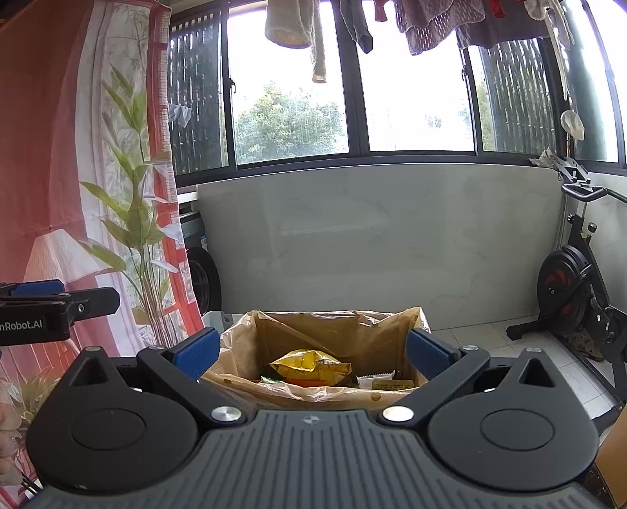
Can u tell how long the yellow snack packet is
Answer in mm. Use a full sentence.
The estimate for the length of the yellow snack packet is 113 mm.
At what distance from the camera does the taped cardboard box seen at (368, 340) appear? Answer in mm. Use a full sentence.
The taped cardboard box seen at (368, 340) appears at a camera distance of 446 mm.
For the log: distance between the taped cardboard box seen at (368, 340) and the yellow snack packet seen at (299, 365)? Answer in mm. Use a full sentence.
The taped cardboard box seen at (368, 340) and the yellow snack packet seen at (299, 365) are 117 mm apart.
